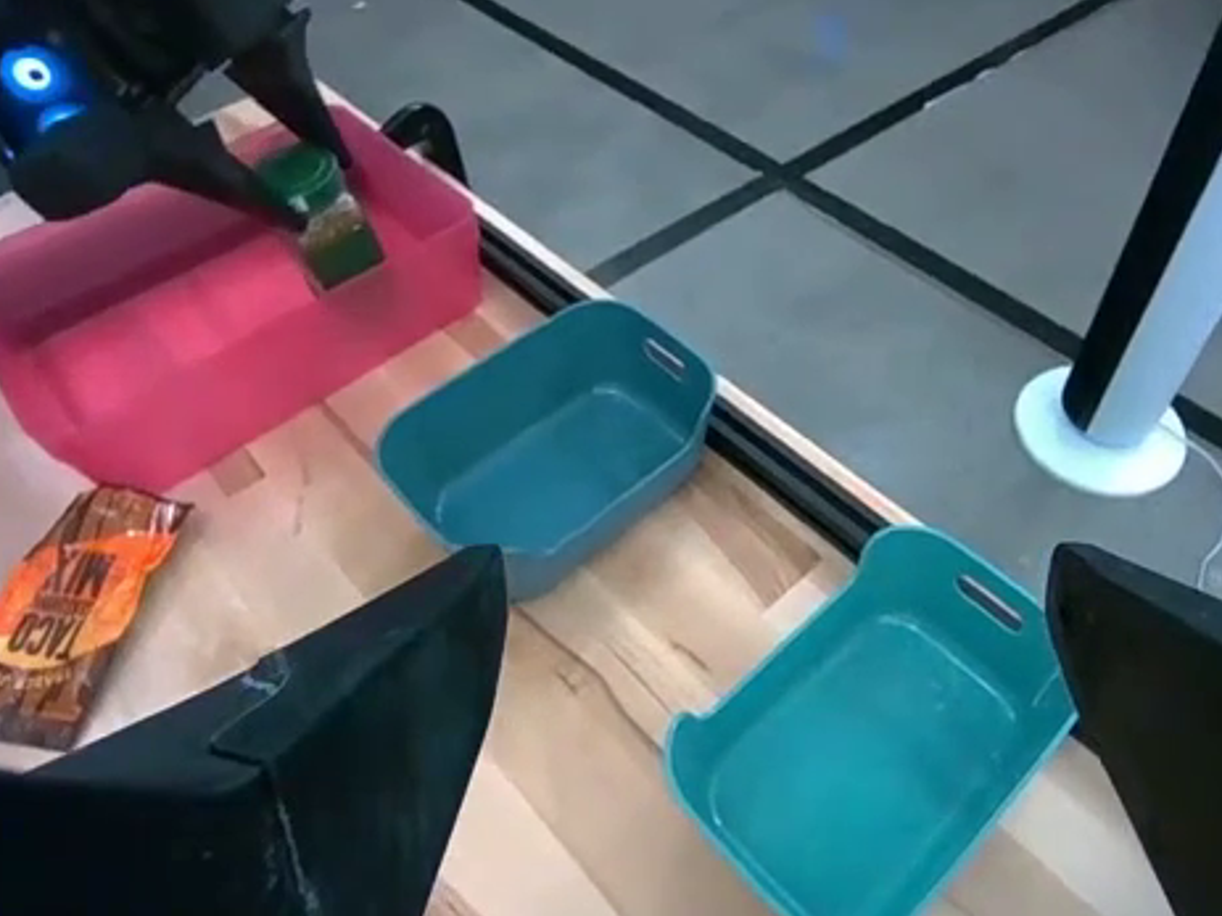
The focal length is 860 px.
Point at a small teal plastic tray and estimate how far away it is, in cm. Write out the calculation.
Position in the image: (859, 764)
Opposite edges: (739, 867), (1031, 599)
Size in the image = √((1031 − 739)² + (867 − 599)²) = 396 px
Real size ≈ 15.8 cm
Distance from the camera = focal length × real size ÷ size in the image = 860 × 15.8 ÷ 396 = 34.3 cm
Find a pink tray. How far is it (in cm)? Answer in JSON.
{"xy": [159, 339], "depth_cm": 53.2}
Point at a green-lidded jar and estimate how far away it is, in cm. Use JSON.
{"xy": [302, 172], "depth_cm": 45.5}
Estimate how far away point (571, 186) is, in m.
2.09
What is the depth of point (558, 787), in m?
0.36
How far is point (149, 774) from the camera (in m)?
0.06
